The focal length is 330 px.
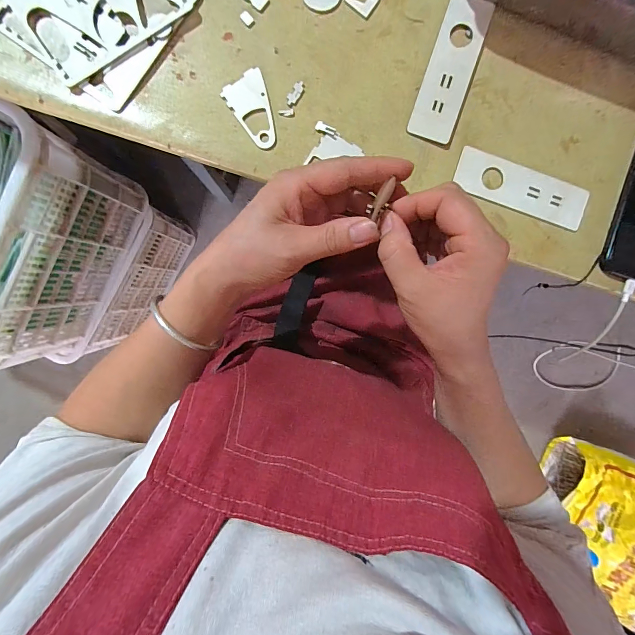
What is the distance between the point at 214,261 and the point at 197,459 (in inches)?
5.36

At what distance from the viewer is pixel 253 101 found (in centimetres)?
33.2

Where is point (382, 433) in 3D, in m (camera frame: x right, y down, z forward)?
(0.049, 0.088, 0.252)

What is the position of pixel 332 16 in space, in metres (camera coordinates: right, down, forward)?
(0.015, -0.303, 0.334)

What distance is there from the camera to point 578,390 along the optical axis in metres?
1.155

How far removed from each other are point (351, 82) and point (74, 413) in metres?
0.403

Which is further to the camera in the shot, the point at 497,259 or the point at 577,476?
the point at 577,476

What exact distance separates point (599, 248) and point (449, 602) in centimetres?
37.6

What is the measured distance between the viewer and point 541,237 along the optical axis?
0.360m

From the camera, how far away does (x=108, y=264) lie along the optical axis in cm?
72.1

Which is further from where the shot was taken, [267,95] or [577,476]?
[577,476]

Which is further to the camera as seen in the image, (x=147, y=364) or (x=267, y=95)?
(x=267, y=95)

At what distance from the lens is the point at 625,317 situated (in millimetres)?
1176

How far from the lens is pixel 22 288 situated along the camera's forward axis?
1.731 feet

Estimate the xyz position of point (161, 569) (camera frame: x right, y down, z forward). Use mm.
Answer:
(-71, 115, 151)

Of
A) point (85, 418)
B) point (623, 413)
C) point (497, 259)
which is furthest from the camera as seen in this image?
point (623, 413)

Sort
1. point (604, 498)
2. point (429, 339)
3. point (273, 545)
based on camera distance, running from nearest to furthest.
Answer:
1. point (273, 545)
2. point (429, 339)
3. point (604, 498)

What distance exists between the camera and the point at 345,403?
27.4cm

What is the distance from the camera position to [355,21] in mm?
337

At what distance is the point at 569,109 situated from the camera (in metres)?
0.354

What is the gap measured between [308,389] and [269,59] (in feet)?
1.065

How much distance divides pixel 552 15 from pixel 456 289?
0.337 metres

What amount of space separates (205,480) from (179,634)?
2.56 inches
